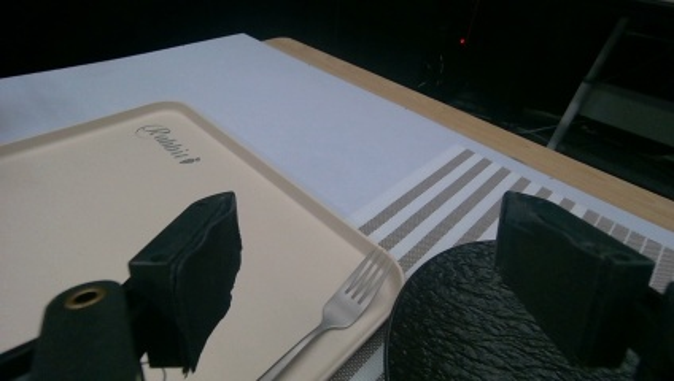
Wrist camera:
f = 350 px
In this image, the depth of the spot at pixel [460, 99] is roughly 195.5 centimeters.
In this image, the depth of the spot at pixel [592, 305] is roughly 6.2 centimeters.
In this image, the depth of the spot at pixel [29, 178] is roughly 31.9 centimeters.
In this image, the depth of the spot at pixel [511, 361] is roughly 21.1 centimeters.
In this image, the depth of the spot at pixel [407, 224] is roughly 30.7 centimeters.
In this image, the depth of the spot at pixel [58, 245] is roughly 26.4 centimeters.
